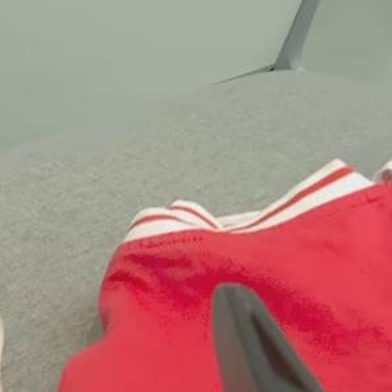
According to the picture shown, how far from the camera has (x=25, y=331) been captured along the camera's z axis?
228 millimetres

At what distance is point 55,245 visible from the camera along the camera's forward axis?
0.907 feet

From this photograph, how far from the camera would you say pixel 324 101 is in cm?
46.9

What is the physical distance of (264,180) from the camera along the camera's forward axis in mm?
367

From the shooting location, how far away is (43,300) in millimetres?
245
